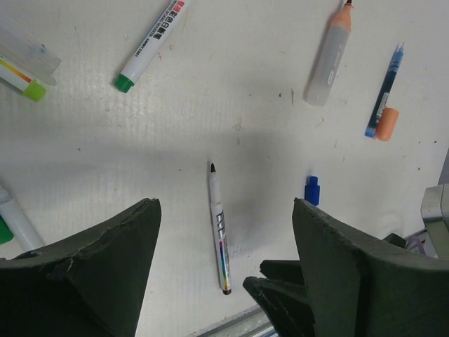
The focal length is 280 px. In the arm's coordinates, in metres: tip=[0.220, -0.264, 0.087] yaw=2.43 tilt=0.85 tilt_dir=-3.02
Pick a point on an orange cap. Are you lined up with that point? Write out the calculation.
Orange cap: at (386, 128)
Where the gripper would land if lowered vertically: (166, 173)
Offset right in the picture ≈ 0.292 m
Offset up in the picture ≈ 0.015 m
Picture right, in the arm's axes = (cos(yaw), sin(yaw)) = (cos(2.43), sin(2.43)) = (-0.757, 0.653)
Picture up, in the arm's axes = (-sin(yaw), cos(yaw)) = (-0.653, -0.757)
Move = offset right · picture right + offset up · picture up = 0.292 · (-0.757, 0.653) + 0.015 · (-0.653, -0.757) = (-0.231, 0.179) m
Target = tip + move = (0.220, -0.264) + (-0.231, 0.179) = (-0.011, -0.085) m
Distance to move = √((-0.231)² + 0.179²) = 0.292 m
Lined up (within 0.02 m)? 0.292 ≥ 0.02, so no
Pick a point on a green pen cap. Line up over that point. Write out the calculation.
Green pen cap: at (122, 83)
Where the gripper would land if lowered vertically: (166, 173)
Offset right in the picture ≈ -0.029 m
Offset up in the picture ≈ 0.064 m
Picture right, in the arm's axes = (cos(yaw), sin(yaw)) = (cos(2.43), sin(2.43)) = (-0.757, 0.653)
Picture up, in the arm's axes = (-sin(yaw), cos(yaw)) = (-0.653, -0.757)
Move = offset right · picture right + offset up · picture up = -0.029 · (-0.757, 0.653) + 0.064 · (-0.653, -0.757) = (-0.020, -0.067) m
Target = tip + move = (0.220, -0.264) + (-0.020, -0.067) = (0.200, -0.331) m
Distance to move = √((-0.020)² + (-0.067)²) = 0.070 m
Lined up before the move (within 0.02 m)? 0.070 ≥ 0.02, so no
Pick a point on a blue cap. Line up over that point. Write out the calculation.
Blue cap: at (312, 187)
Where the gripper would land if lowered vertically: (166, 173)
Offset right in the picture ≈ 0.165 m
Offset up in the picture ≈ -0.043 m
Picture right, in the arm's axes = (cos(yaw), sin(yaw)) = (cos(2.43), sin(2.43)) = (-0.757, 0.653)
Picture up, in the arm's axes = (-sin(yaw), cos(yaw)) = (-0.653, -0.757)
Move = offset right · picture right + offset up · picture up = 0.165 · (-0.757, 0.653) + (-0.043) · (-0.653, -0.757) = (-0.097, 0.140) m
Target = tip + move = (0.220, -0.264) + (-0.097, 0.140) = (0.123, -0.124) m
Distance to move = √((-0.097)² + 0.140²) = 0.170 m
Lined up before the move (within 0.02 m)? 0.170 ≥ 0.02, so no
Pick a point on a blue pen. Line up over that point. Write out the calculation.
Blue pen: at (381, 103)
Where the gripper would land if lowered vertically: (166, 173)
Offset right in the picture ≈ 0.288 m
Offset up in the picture ≈ 0.045 m
Picture right, in the arm's axes = (cos(yaw), sin(yaw)) = (cos(2.43), sin(2.43)) = (-0.757, 0.653)
Picture up, in the arm's axes = (-sin(yaw), cos(yaw)) = (-0.653, -0.757)
Move = offset right · picture right + offset up · picture up = 0.288 · (-0.757, 0.653) + 0.045 · (-0.653, -0.757) = (-0.247, 0.154) m
Target = tip + move = (0.220, -0.264) + (-0.247, 0.154) = (-0.027, -0.110) m
Distance to move = √((-0.247)² + 0.154²) = 0.291 m
Lined up before the move (within 0.02 m)? 0.291 ≥ 0.02, so no
